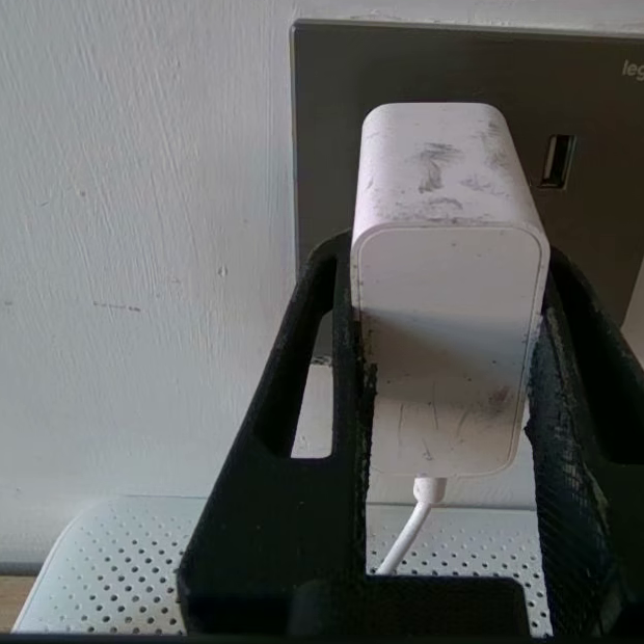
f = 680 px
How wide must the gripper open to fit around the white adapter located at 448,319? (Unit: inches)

My estimate is 1.2 inches.

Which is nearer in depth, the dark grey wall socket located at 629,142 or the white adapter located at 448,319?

The white adapter is the nearer one.

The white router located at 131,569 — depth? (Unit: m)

0.208 meters or so.

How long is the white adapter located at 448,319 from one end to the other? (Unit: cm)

Estimated 7.1 centimeters.

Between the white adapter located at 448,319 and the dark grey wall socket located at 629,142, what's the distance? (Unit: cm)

They're about 7.8 centimeters apart.

